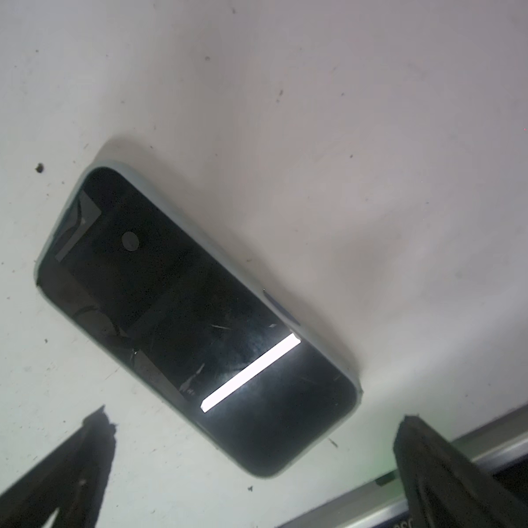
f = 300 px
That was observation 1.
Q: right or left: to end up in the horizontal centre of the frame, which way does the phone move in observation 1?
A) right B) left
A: A
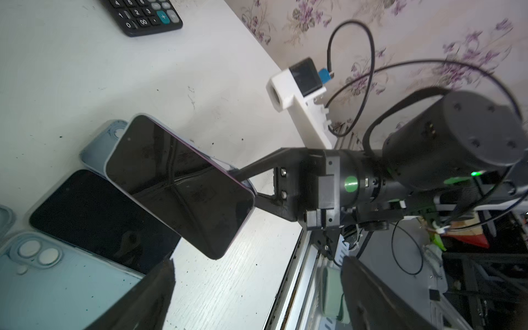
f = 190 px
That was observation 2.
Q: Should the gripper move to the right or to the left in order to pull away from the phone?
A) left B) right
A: B
